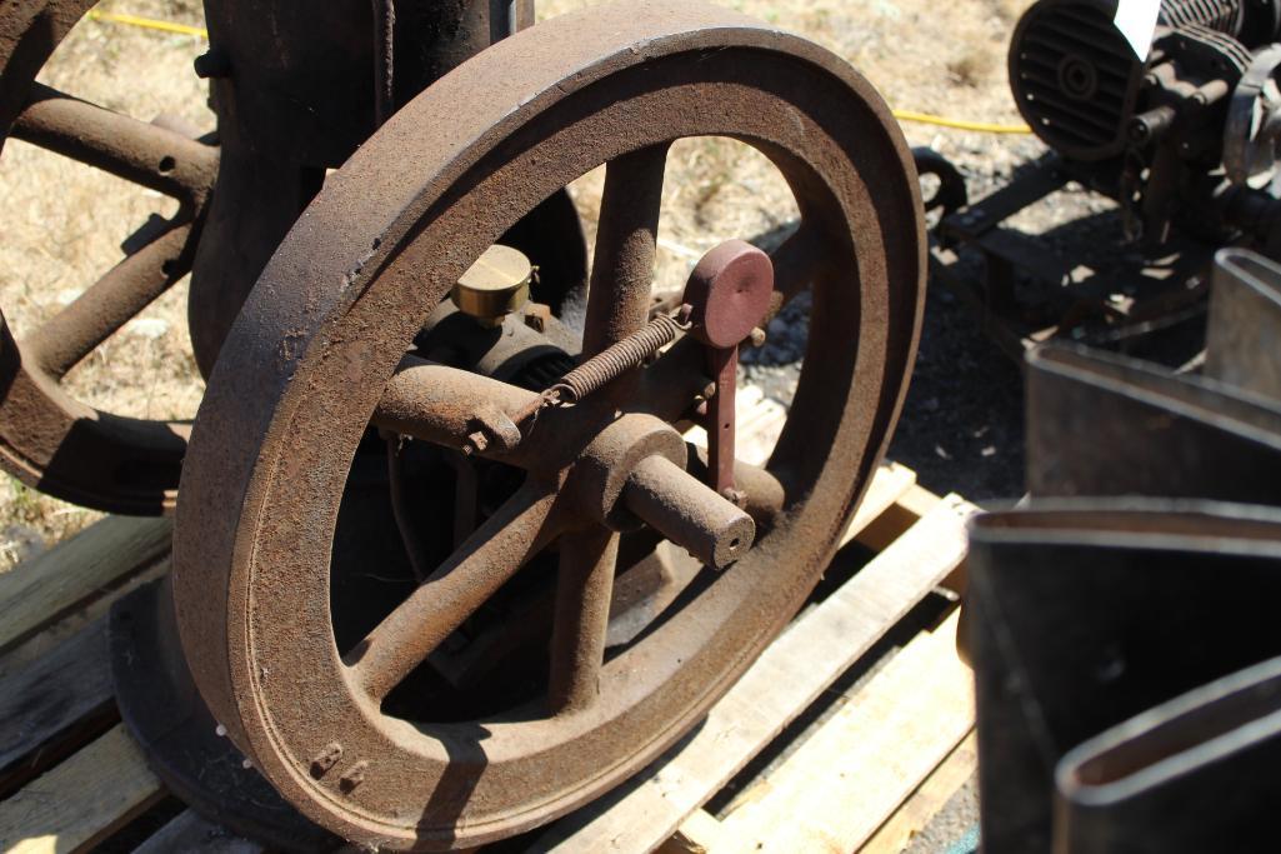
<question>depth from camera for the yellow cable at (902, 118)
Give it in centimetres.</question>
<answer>228.5 cm.</answer>
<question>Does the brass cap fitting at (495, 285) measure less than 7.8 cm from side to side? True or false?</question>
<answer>True.</answer>
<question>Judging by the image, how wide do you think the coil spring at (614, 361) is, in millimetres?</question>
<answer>17 mm.</answer>
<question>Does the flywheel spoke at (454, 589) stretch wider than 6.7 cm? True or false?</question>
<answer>False.</answer>
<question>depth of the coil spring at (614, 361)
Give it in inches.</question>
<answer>42.4 in.</answer>
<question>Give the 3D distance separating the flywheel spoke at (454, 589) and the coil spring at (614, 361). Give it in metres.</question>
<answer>0.162 m.</answer>
